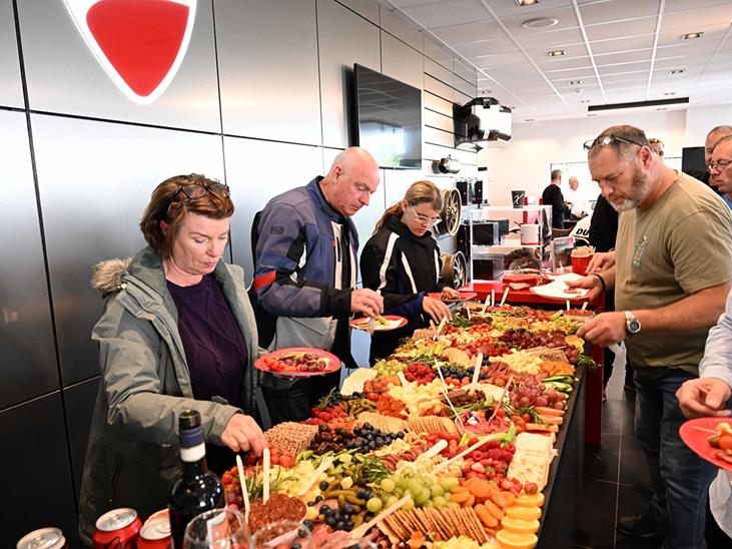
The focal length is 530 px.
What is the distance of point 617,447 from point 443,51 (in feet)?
18.5

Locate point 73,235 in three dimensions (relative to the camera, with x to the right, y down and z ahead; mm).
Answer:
(-1351, -178, 2495)

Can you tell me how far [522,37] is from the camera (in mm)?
6790

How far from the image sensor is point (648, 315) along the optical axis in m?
2.32

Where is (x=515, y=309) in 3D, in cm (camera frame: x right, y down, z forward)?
(96, 22, 340)

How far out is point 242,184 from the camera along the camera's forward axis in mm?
3642

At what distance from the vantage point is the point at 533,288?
373 centimetres

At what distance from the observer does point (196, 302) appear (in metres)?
1.98

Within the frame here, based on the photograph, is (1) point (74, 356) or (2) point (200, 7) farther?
(2) point (200, 7)

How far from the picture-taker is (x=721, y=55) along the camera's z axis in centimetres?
830

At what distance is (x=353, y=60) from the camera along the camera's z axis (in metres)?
5.13

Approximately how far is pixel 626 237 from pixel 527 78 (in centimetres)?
789

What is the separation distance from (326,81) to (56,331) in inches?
124

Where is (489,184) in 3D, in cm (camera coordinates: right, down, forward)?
(432, -314, 1852)

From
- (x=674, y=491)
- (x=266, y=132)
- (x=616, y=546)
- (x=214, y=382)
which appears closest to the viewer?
(x=214, y=382)

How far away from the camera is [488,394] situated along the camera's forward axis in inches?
78.4

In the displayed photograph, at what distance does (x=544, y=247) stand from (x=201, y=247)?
3.97m

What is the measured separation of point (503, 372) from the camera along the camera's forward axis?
2203mm

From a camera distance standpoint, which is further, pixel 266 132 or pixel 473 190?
pixel 473 190

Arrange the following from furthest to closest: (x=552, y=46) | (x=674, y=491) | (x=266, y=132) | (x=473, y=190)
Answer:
(x=473, y=190) → (x=552, y=46) → (x=266, y=132) → (x=674, y=491)

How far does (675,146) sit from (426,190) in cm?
1489

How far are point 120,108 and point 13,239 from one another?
2.84ft

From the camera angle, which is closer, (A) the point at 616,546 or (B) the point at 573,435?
(B) the point at 573,435
